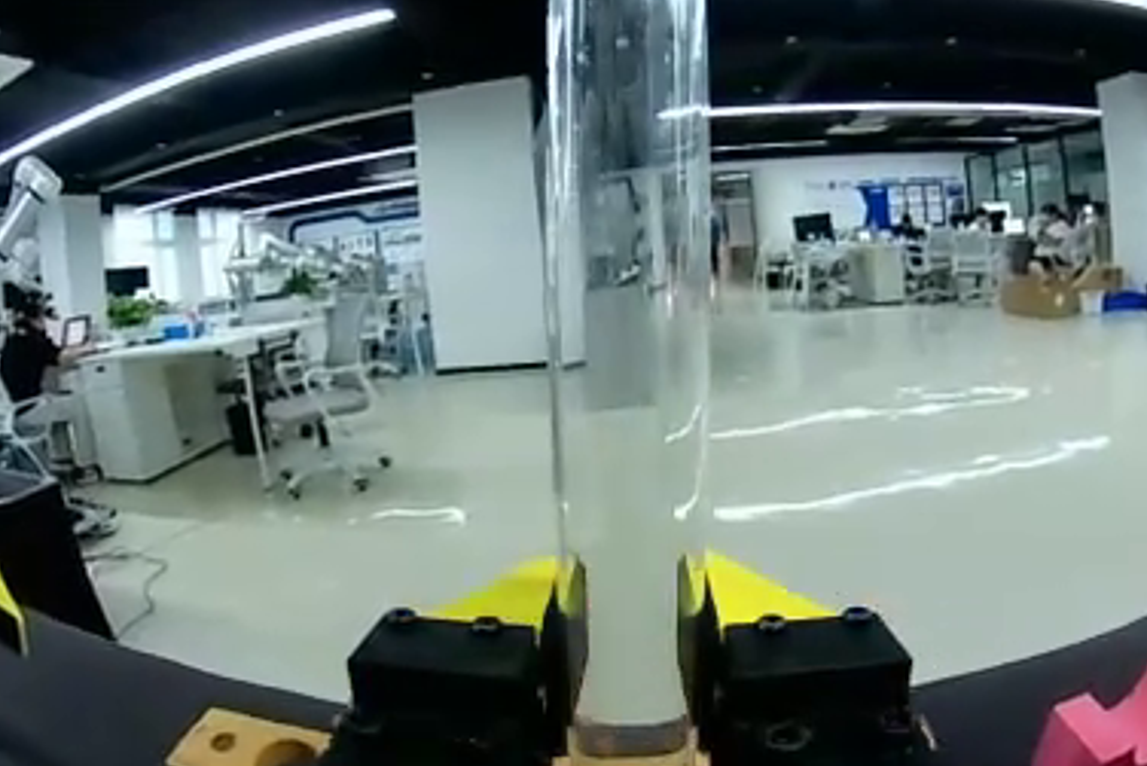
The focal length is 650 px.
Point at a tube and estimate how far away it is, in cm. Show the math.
Location: (623, 178)
Edges: (547, 308), (709, 308)
Apparent span = 709 - 547 = 162 px
True span ≈ 2.1 cm
Distance = focal length × true span / apparent span = 650 × 2.1 / 162 = 8.4 cm
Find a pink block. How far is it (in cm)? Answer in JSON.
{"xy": [1099, 752], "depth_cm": 15.5}
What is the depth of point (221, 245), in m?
5.21
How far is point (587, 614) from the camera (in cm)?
8.7
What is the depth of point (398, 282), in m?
5.27
